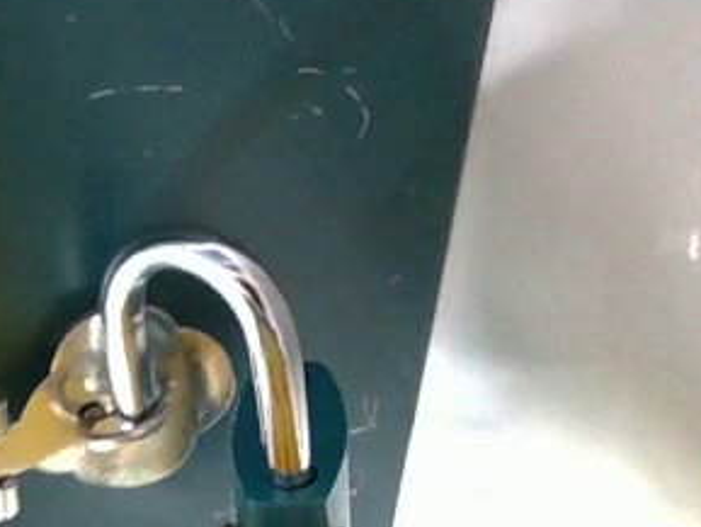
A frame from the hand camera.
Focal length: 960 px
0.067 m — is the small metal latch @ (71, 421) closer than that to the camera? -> nope
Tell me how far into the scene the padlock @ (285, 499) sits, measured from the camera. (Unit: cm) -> 8 cm, roughly.
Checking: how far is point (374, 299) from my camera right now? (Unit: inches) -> It's about 5 in away.
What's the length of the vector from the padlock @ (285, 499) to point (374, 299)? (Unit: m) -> Straight line: 0.04 m.
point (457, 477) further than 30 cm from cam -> nope
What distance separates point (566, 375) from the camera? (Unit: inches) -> Depth: 4 in.
